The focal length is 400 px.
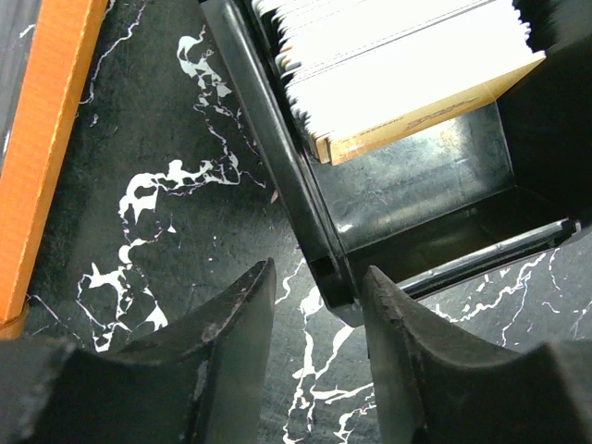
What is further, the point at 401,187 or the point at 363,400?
the point at 363,400

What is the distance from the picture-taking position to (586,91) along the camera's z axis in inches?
5.14

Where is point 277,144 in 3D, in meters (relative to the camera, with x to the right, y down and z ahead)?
(-0.005, -0.023, 0.121)

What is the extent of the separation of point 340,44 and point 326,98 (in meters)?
0.018

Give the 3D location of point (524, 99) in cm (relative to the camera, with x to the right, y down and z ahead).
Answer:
(10.0, -5.3, 16.7)

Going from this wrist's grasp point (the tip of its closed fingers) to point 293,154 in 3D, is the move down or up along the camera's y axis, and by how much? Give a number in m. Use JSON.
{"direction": "up", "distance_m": 0.040}

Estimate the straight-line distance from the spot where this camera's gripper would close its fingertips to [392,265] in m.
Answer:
0.054

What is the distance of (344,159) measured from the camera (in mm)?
195

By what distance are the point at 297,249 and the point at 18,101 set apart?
14.7 centimetres

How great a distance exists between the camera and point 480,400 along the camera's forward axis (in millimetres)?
44

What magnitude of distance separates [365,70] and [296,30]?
0.027 m

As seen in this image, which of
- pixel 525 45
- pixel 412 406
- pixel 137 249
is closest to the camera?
pixel 412 406

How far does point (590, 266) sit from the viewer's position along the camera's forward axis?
21.9 centimetres

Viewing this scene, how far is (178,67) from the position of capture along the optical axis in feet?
0.620

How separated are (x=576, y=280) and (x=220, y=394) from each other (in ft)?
0.763

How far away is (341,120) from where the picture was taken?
14.3cm

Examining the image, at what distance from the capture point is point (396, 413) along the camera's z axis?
0.079 m

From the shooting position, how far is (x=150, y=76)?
0.623 ft

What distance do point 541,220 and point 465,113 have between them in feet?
0.209

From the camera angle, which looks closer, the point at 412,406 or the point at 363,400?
the point at 412,406

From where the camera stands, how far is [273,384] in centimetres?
23.8

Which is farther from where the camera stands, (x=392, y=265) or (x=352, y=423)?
(x=352, y=423)

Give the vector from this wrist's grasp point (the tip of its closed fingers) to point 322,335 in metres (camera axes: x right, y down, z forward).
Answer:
(0.008, 0.046, 0.080)

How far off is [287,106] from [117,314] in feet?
0.504

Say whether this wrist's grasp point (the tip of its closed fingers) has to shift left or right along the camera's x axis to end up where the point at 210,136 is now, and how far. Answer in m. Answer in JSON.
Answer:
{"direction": "left", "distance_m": 0.049}

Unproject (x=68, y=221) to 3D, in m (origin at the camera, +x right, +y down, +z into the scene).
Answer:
(-0.114, 0.000, 0.209)

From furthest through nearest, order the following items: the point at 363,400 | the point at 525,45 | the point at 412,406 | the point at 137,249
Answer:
the point at 363,400, the point at 137,249, the point at 525,45, the point at 412,406
